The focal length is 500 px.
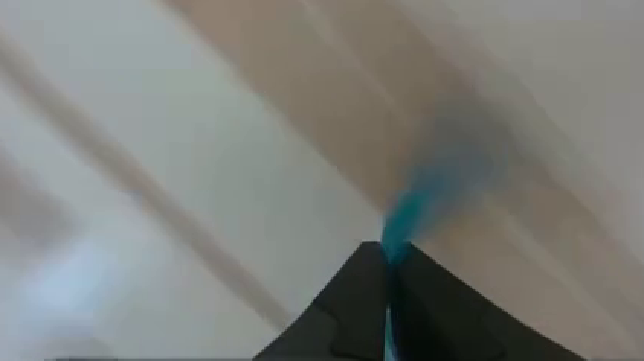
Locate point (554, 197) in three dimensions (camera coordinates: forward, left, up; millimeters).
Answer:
(112, -54, -4)

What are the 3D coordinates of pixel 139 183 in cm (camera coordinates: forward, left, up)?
(12.6, 4.6, -0.1)

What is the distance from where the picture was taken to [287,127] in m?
0.116

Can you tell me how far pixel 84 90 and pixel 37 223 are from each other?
4.0 centimetres

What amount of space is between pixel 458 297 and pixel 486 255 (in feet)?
0.152

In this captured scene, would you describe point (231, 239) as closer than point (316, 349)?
No

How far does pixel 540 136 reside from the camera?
10.9 cm

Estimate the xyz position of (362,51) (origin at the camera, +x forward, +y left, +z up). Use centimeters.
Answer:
(10.8, -0.9, 2.8)

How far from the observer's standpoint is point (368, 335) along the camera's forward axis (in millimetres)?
65

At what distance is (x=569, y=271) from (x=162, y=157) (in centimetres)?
10.3

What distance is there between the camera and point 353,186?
118 mm

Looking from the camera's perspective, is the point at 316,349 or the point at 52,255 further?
the point at 52,255

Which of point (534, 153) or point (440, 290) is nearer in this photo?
point (440, 290)

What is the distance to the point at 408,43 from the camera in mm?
107

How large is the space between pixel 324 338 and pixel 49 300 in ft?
0.360

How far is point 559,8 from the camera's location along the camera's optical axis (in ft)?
0.328

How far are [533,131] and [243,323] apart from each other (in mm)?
88

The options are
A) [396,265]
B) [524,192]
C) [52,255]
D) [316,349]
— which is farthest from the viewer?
[52,255]

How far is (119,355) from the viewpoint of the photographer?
144 millimetres

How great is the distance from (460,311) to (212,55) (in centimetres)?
7.8

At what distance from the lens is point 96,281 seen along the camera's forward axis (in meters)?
0.137

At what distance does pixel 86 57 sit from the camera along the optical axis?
0.118m

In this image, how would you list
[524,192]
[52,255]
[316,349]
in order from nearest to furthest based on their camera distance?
1. [316,349]
2. [524,192]
3. [52,255]
